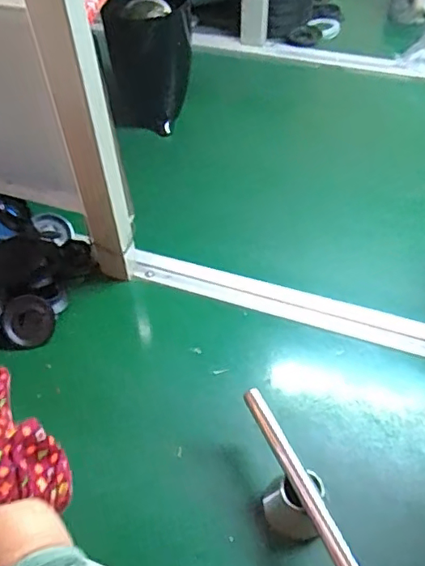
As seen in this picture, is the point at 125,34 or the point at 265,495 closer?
the point at 265,495

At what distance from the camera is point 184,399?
0.603 meters

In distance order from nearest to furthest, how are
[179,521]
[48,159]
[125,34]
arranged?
[179,521], [48,159], [125,34]

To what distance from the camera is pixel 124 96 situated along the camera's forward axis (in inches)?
33.84

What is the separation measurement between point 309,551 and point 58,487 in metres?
0.280

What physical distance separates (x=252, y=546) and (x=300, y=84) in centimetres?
77.6

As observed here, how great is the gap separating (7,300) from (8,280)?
0.122 feet

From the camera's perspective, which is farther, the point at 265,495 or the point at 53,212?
the point at 53,212

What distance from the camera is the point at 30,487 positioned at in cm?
31.3

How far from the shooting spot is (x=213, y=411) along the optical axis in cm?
59.3

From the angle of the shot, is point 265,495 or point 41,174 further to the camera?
point 41,174

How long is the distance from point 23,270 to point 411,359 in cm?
48.0

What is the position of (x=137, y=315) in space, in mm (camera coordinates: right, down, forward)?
(-94, 41, 673)

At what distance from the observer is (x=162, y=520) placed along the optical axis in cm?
52.4

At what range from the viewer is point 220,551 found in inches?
20.17

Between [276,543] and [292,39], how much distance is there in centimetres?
89.3

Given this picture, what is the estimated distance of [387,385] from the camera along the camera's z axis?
62.4cm

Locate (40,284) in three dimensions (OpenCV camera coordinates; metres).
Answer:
(-0.211, 0.003, 0.666)

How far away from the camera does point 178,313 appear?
67.4cm

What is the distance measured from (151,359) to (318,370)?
190 mm

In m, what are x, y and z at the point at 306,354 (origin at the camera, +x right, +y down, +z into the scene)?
(0.106, 0.083, 0.641)

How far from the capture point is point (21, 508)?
0.300 metres

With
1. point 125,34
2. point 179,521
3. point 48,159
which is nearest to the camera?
point 179,521
